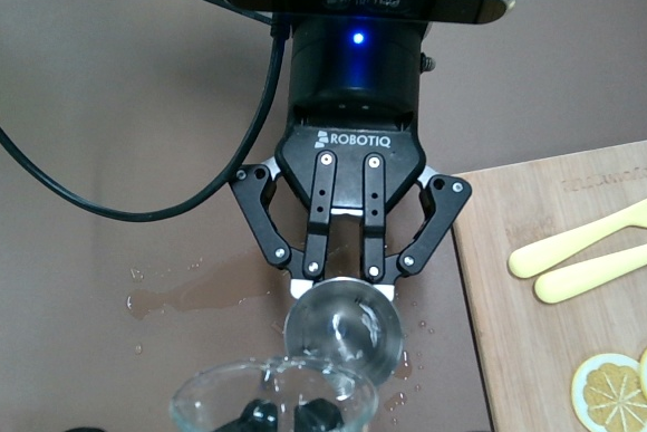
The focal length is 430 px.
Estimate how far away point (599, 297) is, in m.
0.310
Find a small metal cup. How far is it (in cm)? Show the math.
Location: (344, 320)
Edge pixels: (292, 307), (403, 344)
Size in pixels = sqrt((403 - 292)^2 + (344 - 307)^2) = 117 px
Physical size: about 5.2 cm
Distance = focal length * physical size / size in pixels = 430 * 5.2 / 117 = 19.1 cm
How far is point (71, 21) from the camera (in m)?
0.472
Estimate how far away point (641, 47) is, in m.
0.362
